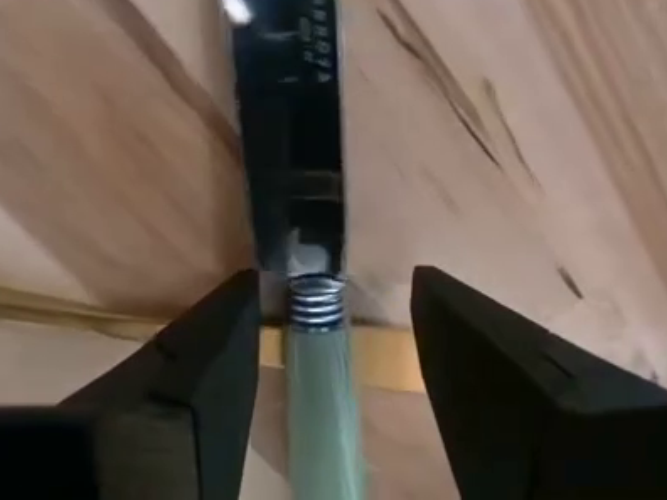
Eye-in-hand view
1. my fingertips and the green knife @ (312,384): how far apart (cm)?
Approx. 2.2 centimetres
